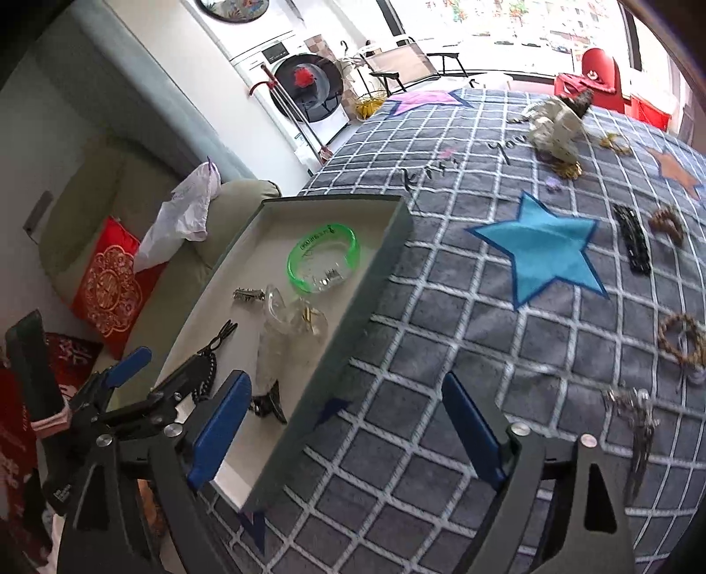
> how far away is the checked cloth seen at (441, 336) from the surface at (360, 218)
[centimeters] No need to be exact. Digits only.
15
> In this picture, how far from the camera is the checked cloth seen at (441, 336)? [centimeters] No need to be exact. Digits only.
19
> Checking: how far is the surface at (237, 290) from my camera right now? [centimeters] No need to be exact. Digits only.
30
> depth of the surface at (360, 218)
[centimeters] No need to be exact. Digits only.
27
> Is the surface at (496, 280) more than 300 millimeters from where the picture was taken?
No.
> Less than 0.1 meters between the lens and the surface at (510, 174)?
No.
